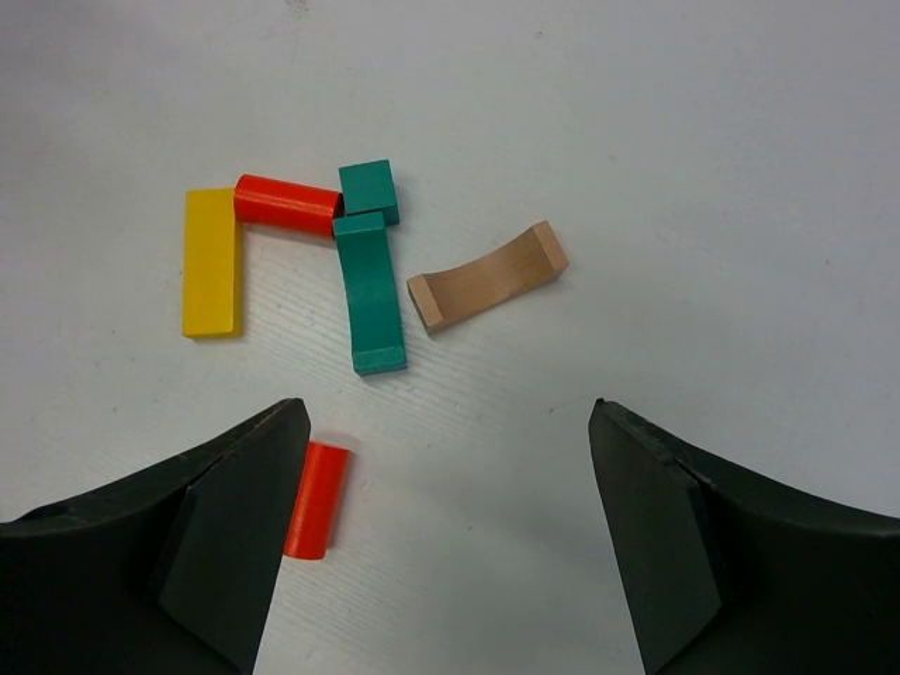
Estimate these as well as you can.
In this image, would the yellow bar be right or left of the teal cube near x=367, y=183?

left

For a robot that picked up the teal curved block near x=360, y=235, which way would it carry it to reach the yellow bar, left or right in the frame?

left

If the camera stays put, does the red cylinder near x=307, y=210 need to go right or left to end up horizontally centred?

right

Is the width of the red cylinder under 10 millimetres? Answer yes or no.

no

